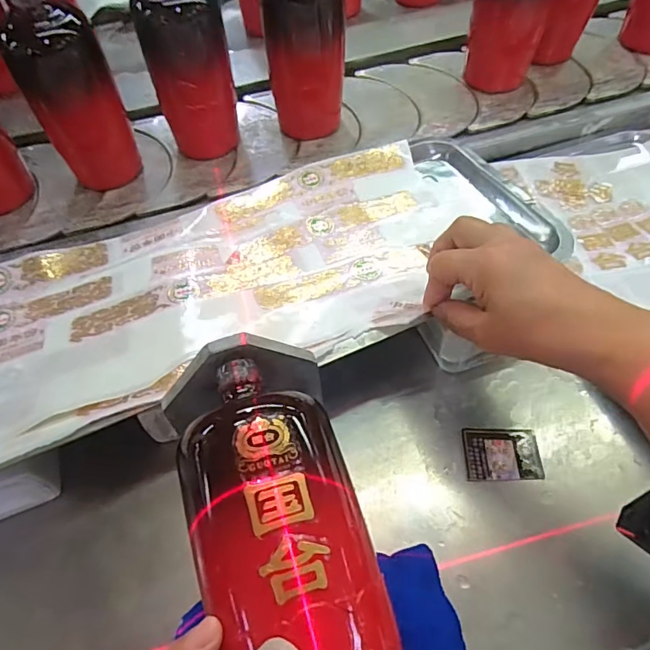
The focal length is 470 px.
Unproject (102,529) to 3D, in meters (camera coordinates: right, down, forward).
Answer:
(-0.158, 0.145, 0.330)

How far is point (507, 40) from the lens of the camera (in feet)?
1.827

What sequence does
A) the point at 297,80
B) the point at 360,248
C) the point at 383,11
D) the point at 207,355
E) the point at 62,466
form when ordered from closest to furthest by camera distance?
the point at 207,355, the point at 62,466, the point at 360,248, the point at 297,80, the point at 383,11

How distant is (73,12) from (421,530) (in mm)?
515

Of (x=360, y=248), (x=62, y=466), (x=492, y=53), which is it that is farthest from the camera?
(x=492, y=53)

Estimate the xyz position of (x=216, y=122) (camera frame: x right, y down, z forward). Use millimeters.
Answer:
(-119, -220, 511)

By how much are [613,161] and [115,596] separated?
2.068ft

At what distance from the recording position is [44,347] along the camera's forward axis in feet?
1.186

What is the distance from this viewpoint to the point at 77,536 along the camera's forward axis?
327 millimetres

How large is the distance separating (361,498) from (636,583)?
0.177 metres

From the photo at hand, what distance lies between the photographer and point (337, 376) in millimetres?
391

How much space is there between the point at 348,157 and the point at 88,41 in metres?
0.262

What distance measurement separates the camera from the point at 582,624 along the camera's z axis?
0.292m

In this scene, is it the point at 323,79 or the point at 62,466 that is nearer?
the point at 62,466

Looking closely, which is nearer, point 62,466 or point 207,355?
point 207,355

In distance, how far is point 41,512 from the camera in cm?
33.7

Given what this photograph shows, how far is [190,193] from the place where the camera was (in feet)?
1.654

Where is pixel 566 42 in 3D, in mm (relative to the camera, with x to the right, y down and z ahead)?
(307, -359, 614)

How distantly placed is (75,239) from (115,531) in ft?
0.937

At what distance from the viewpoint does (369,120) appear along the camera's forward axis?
57.4cm

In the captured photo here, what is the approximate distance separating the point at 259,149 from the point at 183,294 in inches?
10.10

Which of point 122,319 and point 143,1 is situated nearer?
point 122,319

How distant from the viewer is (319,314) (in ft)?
1.202
